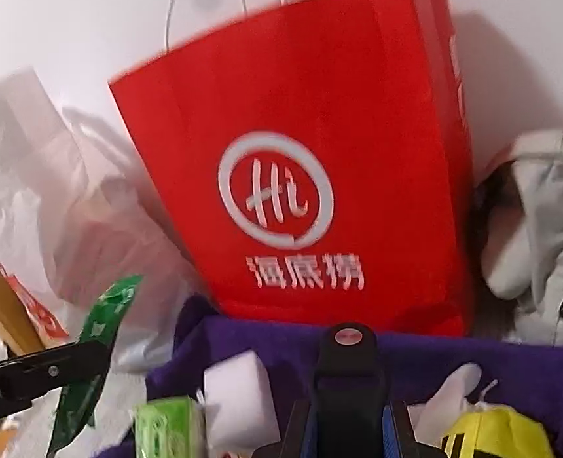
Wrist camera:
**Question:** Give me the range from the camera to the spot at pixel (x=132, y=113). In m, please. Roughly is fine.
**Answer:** 0.29

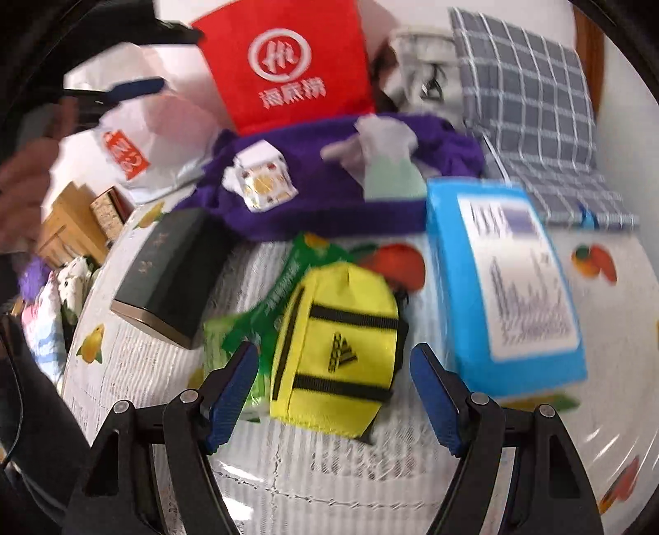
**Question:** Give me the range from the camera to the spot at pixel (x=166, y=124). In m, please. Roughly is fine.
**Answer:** 0.27

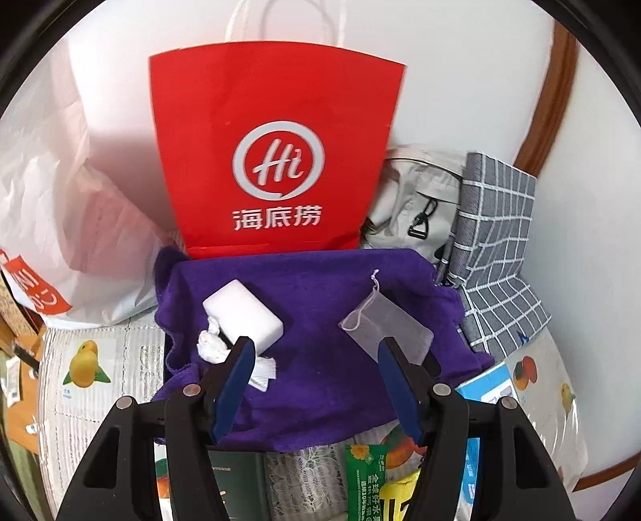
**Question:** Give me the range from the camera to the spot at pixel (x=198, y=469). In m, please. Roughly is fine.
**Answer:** 0.04

